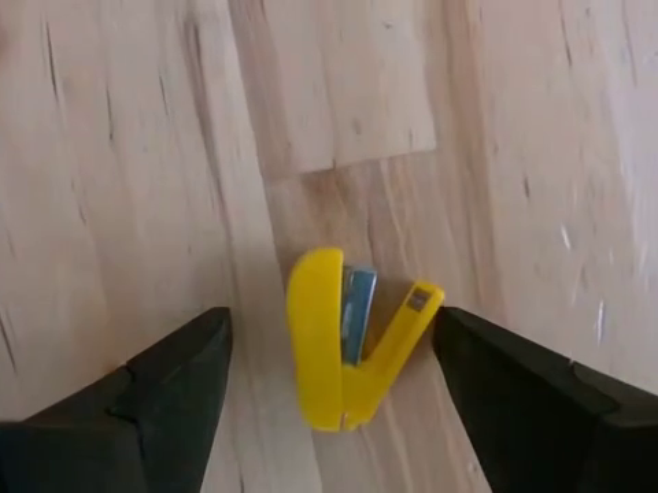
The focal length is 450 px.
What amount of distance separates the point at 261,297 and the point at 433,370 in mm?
46

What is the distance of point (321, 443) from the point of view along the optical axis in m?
0.109

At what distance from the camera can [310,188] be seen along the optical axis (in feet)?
0.352

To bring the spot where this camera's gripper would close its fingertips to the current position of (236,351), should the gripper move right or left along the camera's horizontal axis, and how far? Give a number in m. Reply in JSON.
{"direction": "left", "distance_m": 0.025}

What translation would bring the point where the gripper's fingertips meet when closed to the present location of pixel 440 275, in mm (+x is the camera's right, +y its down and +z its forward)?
(25, -12, 1)

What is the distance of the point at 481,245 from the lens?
111 mm

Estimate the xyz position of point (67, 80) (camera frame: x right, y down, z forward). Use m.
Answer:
(-0.063, -0.040, 0.102)

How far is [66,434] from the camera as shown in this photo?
41 mm

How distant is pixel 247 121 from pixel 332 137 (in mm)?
21

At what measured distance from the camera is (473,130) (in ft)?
0.360

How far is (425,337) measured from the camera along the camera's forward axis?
11.1 cm

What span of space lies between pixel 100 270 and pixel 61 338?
20 millimetres

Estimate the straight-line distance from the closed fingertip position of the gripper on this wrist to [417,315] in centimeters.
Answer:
1.9

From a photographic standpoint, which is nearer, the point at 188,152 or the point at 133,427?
the point at 133,427

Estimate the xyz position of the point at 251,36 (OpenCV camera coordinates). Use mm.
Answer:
(-19, -50, 105)

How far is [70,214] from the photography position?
10.3 centimetres

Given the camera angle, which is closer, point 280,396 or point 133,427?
point 133,427

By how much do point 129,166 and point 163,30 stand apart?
3.4 cm

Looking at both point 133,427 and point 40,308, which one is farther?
point 40,308

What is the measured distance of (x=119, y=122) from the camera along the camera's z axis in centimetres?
10.3

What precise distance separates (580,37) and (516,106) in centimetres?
2.3

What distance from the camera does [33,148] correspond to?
0.334 feet

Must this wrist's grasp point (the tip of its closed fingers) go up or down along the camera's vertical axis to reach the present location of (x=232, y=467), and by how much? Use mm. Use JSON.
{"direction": "down", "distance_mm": 36}

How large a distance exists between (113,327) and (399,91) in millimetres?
90

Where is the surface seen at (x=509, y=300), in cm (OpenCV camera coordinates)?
(4.4, 1.3, 11.2)
